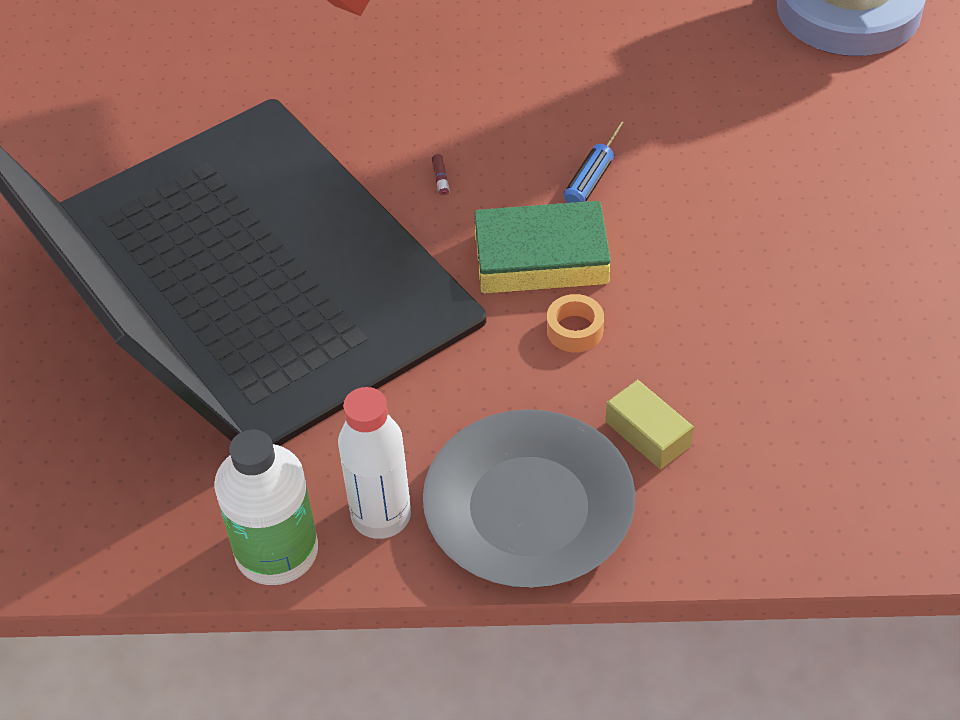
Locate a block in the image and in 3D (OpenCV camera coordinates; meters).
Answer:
(649, 424), at (0.131, 0.050, 1.216)

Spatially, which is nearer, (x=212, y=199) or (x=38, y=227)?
(x=38, y=227)

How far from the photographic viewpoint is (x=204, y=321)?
1.314m

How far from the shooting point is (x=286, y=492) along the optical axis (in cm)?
110.1

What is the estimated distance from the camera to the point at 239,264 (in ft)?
4.439

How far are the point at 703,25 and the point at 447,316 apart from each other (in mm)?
453

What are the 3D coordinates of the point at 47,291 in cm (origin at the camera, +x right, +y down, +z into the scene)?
(-37.4, -5.9, 135.8)

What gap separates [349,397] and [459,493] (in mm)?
150

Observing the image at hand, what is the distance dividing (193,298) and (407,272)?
7.19 inches

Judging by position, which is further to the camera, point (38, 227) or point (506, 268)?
point (506, 268)

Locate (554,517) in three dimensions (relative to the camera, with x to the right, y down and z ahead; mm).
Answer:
(57, 120, 1194)

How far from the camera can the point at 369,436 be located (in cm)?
110.3

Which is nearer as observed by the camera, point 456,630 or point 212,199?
point 212,199

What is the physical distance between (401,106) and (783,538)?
0.572 meters

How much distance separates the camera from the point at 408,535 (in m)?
1.193

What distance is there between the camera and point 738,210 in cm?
139.3

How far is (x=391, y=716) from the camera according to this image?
5.798 ft

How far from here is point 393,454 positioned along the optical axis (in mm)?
1120
